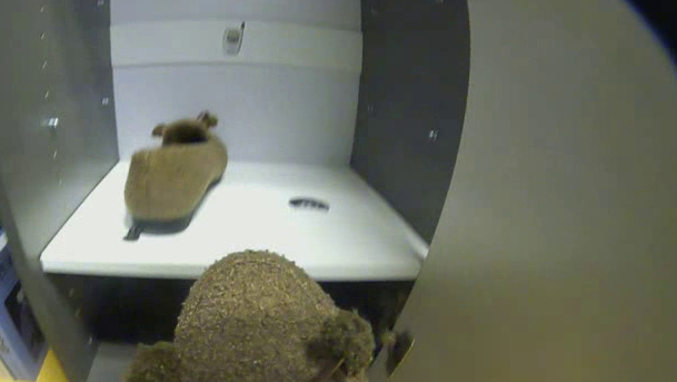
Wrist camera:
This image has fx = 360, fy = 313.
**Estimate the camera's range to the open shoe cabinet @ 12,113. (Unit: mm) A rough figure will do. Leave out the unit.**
173

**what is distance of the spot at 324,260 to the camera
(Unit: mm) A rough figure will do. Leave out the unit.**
300

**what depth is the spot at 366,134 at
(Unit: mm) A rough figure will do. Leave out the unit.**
492

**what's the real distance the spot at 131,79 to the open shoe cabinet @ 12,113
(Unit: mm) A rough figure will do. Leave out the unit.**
260

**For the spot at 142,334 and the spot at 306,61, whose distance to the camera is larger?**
spot at 306,61

